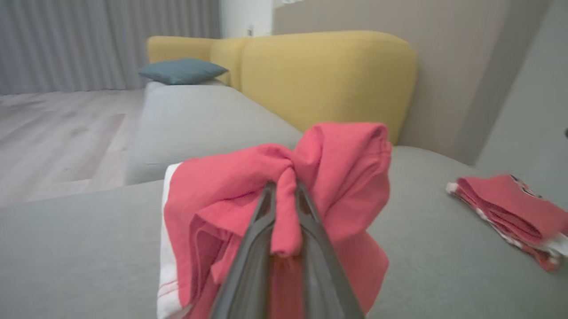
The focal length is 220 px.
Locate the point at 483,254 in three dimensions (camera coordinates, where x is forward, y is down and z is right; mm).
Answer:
(288, 120, 277)

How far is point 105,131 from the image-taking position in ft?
5.150

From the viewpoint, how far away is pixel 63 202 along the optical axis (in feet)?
1.098

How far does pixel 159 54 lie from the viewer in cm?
234.4

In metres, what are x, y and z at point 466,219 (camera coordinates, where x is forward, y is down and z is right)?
(0.349, 0.083, 0.303)

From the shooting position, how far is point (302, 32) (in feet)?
4.352

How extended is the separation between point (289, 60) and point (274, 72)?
6.24 inches

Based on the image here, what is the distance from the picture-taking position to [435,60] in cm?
68.6

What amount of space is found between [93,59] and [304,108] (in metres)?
3.390

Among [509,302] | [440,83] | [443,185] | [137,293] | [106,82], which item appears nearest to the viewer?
[137,293]

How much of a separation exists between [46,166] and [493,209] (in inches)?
69.94

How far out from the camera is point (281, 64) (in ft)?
3.194

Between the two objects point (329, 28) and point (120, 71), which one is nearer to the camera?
point (329, 28)

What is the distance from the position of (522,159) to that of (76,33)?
4.171 meters

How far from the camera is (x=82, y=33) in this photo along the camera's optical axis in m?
2.542

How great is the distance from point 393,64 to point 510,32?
0.309 m

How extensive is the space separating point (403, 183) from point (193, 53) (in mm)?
2724

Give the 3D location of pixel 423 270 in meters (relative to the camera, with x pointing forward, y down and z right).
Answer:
(0.258, 0.123, 0.169)

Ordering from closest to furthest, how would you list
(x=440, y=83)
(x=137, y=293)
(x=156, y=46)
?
1. (x=137, y=293)
2. (x=440, y=83)
3. (x=156, y=46)

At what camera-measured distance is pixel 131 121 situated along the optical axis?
5.932 feet

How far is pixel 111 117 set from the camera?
6.137ft

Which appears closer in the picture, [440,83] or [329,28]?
[440,83]

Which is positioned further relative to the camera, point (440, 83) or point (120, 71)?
point (120, 71)
